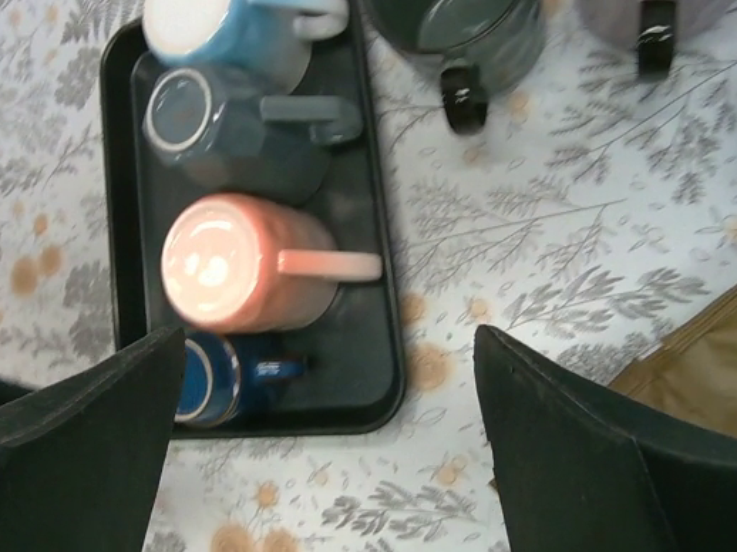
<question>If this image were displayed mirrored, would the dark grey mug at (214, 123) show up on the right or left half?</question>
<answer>right</answer>
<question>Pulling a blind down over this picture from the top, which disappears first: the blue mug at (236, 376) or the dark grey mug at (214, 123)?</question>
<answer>the dark grey mug</answer>
